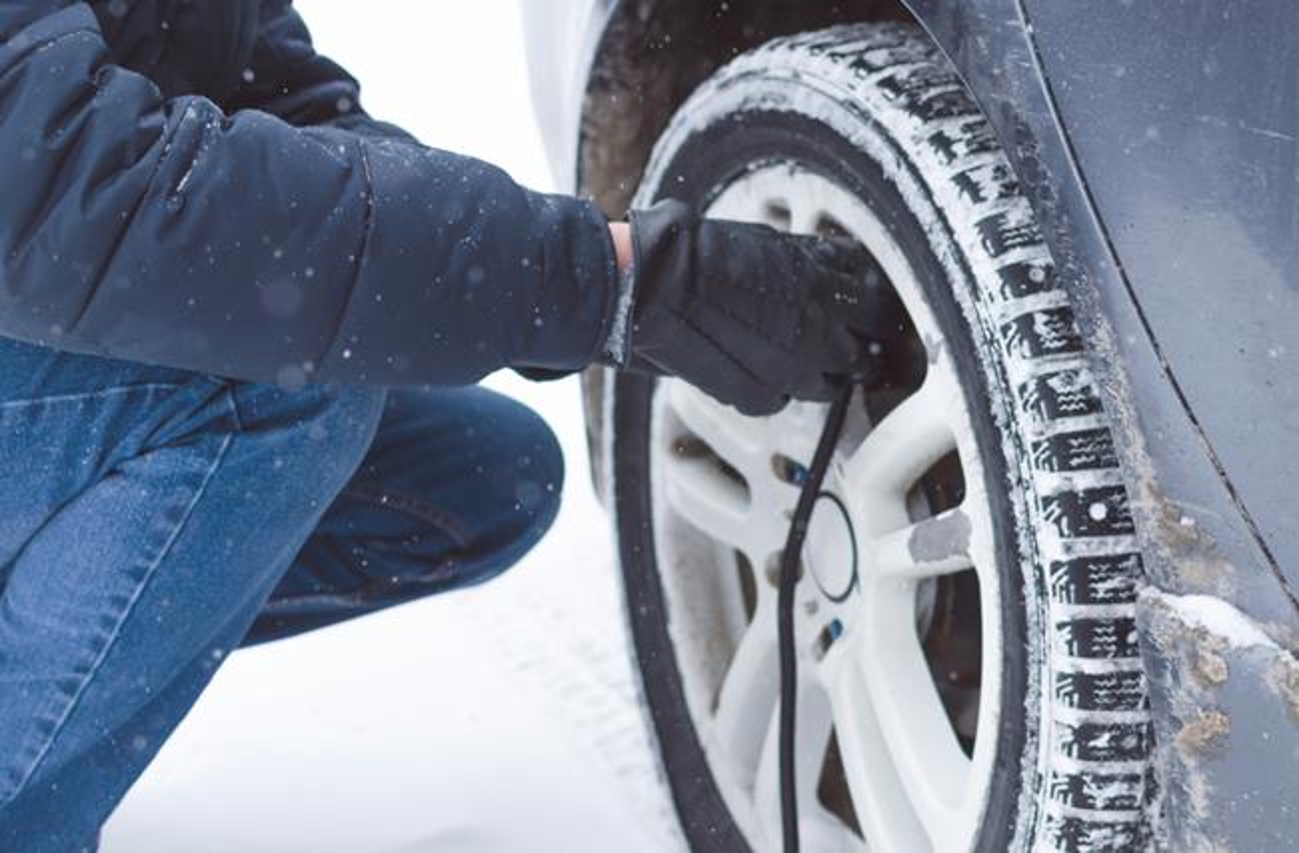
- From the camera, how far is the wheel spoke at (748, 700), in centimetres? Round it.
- Somewhere near 157 cm.
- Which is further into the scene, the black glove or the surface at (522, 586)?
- The farther one is the surface at (522, 586).
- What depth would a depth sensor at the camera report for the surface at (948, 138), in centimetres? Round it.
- The depth is 127 cm.
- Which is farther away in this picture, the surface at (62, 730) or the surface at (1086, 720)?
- It's the surface at (62, 730).
